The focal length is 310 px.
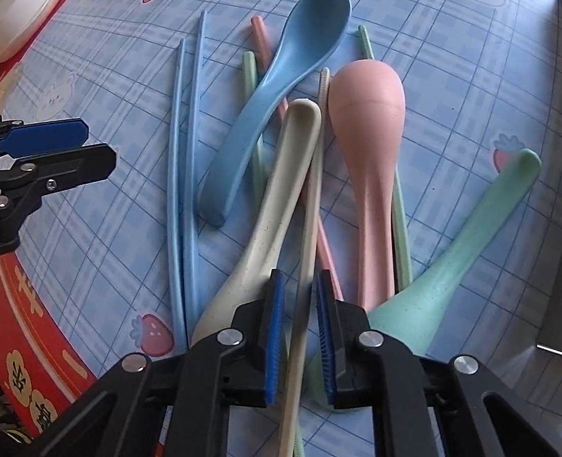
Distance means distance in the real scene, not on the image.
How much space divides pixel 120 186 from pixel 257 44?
12.5cm

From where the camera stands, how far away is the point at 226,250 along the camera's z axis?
0.502ft

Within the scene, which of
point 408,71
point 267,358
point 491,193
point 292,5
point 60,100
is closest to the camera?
point 267,358

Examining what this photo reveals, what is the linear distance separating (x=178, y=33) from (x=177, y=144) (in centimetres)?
10.3

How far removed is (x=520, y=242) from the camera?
0.382 feet

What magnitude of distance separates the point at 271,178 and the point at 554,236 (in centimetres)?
14.4

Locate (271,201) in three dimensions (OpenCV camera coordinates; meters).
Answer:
(-0.004, -0.012, 0.138)

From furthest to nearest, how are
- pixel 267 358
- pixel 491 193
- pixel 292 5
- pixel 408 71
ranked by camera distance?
1. pixel 292 5
2. pixel 408 71
3. pixel 491 193
4. pixel 267 358

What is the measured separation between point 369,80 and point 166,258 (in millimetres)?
137

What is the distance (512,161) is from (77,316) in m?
0.265

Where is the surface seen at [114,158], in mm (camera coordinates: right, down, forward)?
(-83, -33, 137)

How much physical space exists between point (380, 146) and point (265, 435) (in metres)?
0.148

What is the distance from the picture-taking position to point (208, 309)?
13.3 cm

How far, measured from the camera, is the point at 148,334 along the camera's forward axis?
157 mm

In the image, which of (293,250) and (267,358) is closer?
(267,358)

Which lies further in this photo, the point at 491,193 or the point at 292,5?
the point at 292,5

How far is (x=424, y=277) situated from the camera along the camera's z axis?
4.75 inches

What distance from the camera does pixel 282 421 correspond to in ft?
0.403

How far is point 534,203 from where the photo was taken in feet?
0.383

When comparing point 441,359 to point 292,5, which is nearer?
point 441,359

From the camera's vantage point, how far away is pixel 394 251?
12.9 centimetres

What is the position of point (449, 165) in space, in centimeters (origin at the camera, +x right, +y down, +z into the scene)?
(8.0, -2.9, 13.2)

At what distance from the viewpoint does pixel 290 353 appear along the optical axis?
12.7 centimetres
